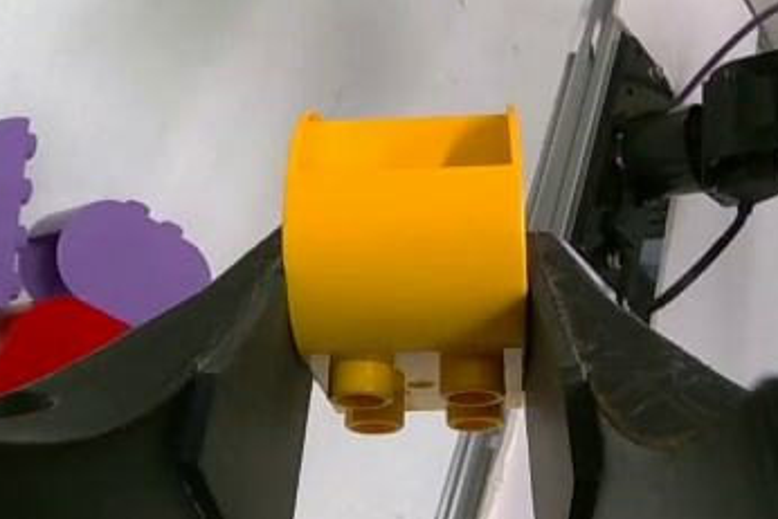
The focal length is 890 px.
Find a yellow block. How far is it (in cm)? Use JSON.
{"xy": [405, 228], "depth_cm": 11.7}
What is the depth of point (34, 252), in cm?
30.9
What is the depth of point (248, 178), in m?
0.399
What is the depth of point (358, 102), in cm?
46.1
